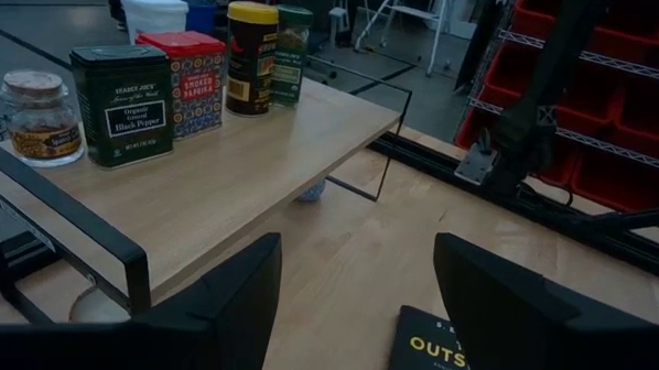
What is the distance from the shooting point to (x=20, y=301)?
0.323 m

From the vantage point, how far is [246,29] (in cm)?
34.3

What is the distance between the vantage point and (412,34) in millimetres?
4826

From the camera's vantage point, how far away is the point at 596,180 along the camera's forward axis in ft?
5.498

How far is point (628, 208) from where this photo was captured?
5.068ft

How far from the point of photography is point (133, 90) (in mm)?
249

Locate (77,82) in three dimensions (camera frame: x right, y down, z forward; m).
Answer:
(-0.168, -0.069, 0.235)

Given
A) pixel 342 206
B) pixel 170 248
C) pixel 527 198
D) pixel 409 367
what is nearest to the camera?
pixel 170 248

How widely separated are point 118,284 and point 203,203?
84 mm

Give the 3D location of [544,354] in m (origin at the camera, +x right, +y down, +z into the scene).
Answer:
(0.037, 0.029, 0.061)

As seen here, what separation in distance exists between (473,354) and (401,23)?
17.532 ft

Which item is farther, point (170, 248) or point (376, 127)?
point (376, 127)

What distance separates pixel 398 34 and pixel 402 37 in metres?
0.076

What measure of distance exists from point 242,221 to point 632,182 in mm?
1990

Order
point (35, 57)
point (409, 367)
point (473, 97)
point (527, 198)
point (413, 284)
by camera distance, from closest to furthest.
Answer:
point (409, 367), point (413, 284), point (527, 198), point (473, 97), point (35, 57)

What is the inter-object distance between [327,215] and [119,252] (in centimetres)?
36.3

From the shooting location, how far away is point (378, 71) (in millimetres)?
4048

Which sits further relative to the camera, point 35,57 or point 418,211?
point 35,57

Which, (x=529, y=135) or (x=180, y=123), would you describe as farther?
(x=529, y=135)

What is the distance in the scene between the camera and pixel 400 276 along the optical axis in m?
0.442

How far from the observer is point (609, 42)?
4.752 ft

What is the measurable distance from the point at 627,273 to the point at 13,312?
763mm

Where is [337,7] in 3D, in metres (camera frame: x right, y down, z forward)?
(0.069, -1.516, 3.045)
